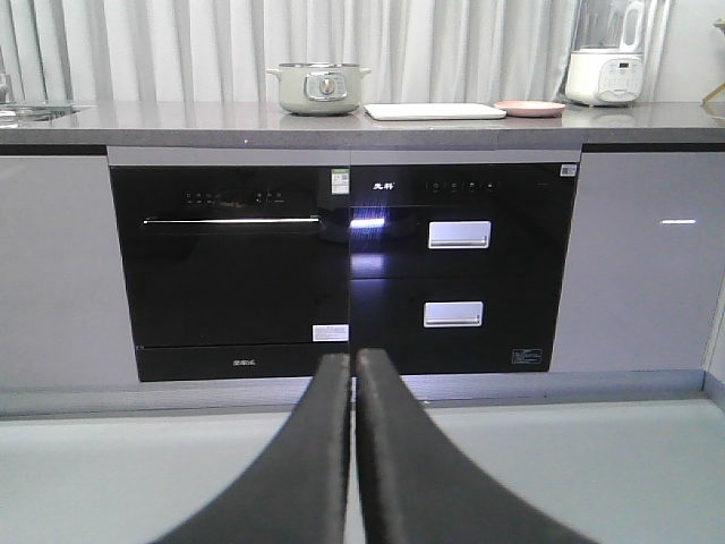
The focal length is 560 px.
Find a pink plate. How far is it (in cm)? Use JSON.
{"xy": [517, 108], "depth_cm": 158.2}
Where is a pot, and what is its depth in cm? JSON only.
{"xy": [313, 87], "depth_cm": 152.7}
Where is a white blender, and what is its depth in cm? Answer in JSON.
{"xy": [605, 74], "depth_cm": 176.6}
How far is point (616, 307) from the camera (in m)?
1.59
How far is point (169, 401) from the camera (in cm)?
161.8
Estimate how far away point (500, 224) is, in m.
1.49
